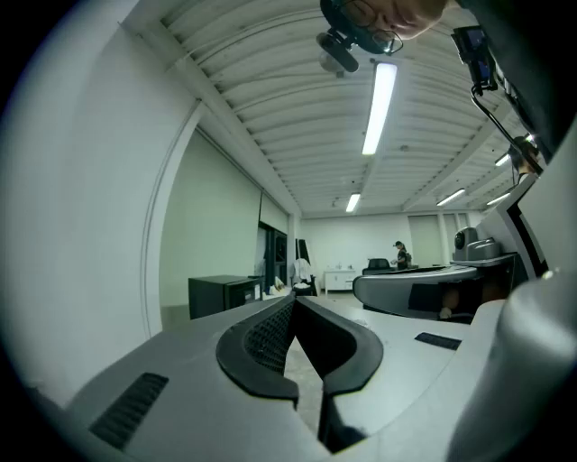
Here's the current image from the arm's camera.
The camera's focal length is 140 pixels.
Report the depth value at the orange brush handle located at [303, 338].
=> orange brush handle not visible
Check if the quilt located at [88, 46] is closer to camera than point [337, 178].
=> not in frame
